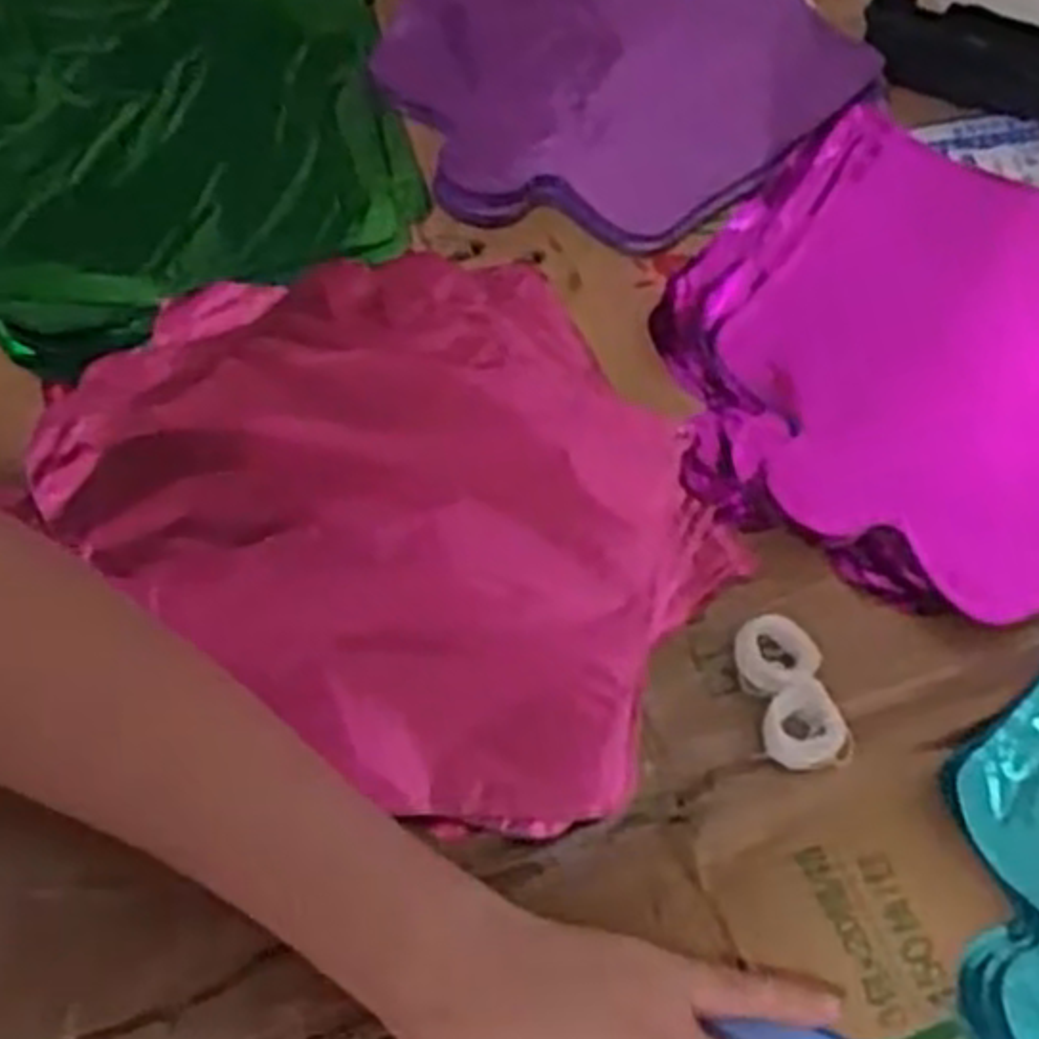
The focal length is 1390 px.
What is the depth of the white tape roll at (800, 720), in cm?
49.3
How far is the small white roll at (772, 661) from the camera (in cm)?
50.8
